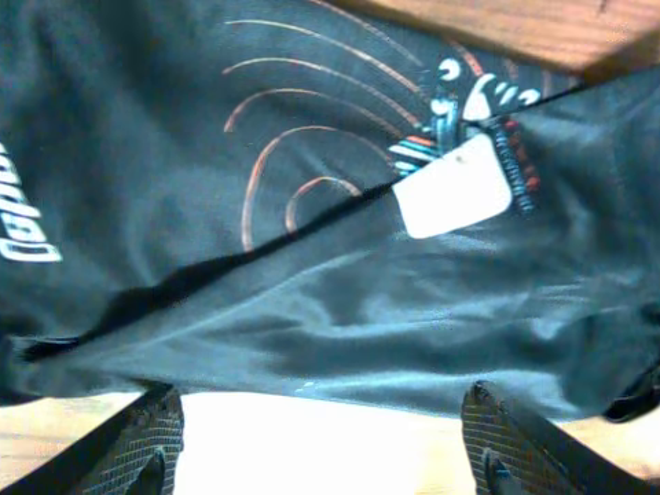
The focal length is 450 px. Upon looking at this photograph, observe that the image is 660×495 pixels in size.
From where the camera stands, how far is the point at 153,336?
161mm

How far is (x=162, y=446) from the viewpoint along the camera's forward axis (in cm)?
8.7

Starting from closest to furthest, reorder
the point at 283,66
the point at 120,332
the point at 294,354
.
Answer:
1. the point at 283,66
2. the point at 120,332
3. the point at 294,354

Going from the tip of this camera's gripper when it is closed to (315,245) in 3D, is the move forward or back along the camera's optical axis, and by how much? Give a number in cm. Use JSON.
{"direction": "forward", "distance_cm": 6.3}

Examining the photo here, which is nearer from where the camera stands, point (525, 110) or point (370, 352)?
point (525, 110)

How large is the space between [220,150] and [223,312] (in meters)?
0.058

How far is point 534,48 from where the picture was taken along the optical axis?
0.469 ft

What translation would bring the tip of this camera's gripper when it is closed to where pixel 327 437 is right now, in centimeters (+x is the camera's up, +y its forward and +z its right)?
(-7.9, 16.8, 0.1)

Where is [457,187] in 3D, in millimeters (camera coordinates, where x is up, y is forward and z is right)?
(21, 155, 44)

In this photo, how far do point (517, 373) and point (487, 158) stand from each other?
120mm

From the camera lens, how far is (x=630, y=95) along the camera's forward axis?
14.9cm

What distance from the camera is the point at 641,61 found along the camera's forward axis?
152 mm

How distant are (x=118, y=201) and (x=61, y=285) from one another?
43 millimetres

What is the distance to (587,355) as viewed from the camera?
8.93 inches

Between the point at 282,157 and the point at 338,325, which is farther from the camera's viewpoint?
the point at 338,325

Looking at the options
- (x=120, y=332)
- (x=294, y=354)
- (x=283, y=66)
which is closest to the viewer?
(x=283, y=66)

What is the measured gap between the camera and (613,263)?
17.7 centimetres

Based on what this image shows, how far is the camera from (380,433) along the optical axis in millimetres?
271

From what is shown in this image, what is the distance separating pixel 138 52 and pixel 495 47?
10.7 cm

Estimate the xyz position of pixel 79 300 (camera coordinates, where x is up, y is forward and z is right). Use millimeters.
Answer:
(-19, 161, -92)

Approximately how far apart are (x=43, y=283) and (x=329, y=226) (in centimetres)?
10.4

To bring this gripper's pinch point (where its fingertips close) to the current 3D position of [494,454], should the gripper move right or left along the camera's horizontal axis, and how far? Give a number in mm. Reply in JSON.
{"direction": "right", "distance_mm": 32}

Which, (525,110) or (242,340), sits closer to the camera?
(525,110)

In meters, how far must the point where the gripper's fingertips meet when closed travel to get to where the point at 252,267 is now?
0.075

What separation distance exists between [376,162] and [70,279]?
0.378 ft

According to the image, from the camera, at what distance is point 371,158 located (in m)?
0.149

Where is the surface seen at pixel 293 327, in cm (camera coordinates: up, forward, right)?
(-3.2, 18.0, -1.5)
